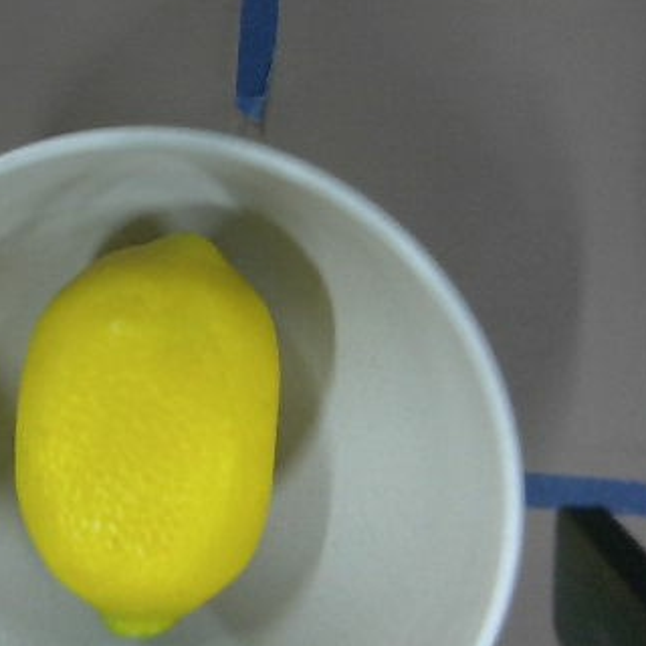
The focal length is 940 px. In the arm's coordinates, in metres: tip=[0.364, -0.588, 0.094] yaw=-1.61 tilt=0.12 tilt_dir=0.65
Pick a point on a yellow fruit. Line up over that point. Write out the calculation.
Yellow fruit: pixel (146, 416)
Going straight down, the gripper lands at: (265, 446)
Gap right in the picture ≈ -0.025 m
Gap up in the picture ≈ 0.009 m
Picture right, in the arm's axes = (cos(yaw), sin(yaw)) = (cos(-1.61), sin(-1.61)) = (-0.039, -0.999)
Picture up, in the arm's axes = (-sin(yaw), cos(yaw)) = (0.999, -0.039)
Move = gap right · picture right + gap up · picture up = -0.025 · (-0.039, -0.999) + 0.009 · (0.999, -0.039) = (0.010, 0.025) m
Goal = tip + move = (0.364, -0.588) + (0.010, 0.025) = (0.374, -0.563) m
Length of the move = √(0.010² + 0.025²) = 0.027 m
Lined up already (within 0.02 m)? 0.027 ≥ 0.02, so no
